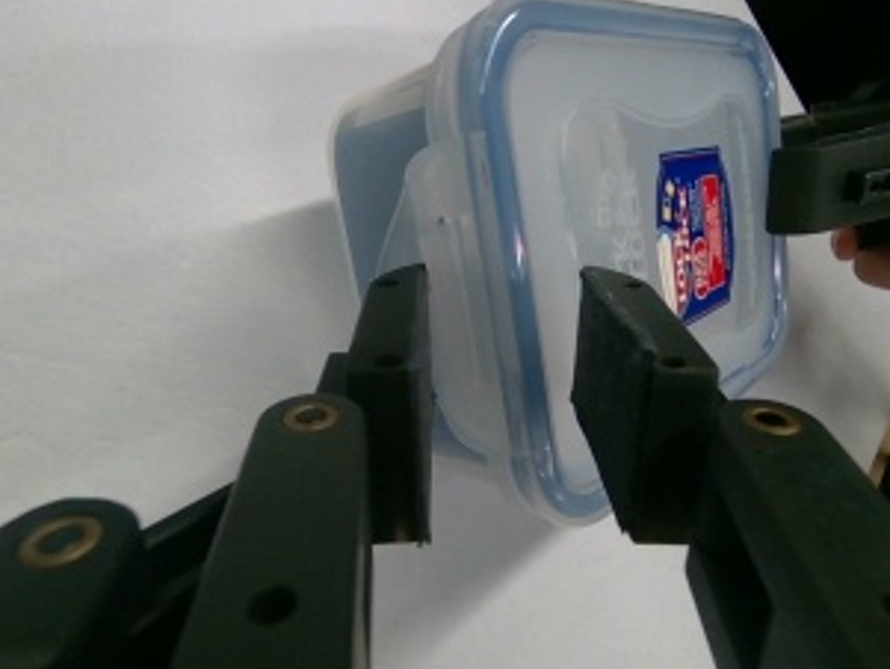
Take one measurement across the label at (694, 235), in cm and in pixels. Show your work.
Physical size ≈ 3.6 cm
Endpoints: (694, 152), (694, 321)
Size in the image = 321 − 152 = 169 px
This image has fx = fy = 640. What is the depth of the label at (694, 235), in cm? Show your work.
Distance = focal length × physical size ÷ size in the image = 640 × 3.6 ÷ 169 = 13.6 cm
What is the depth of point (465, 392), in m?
0.101
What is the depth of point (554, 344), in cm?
10.1
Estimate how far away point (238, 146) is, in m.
0.149
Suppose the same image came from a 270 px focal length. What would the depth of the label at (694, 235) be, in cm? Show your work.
Distance = focal length × physical size ÷ size in the image = 270 × 3.6 ÷ 169 = 5.8 cm
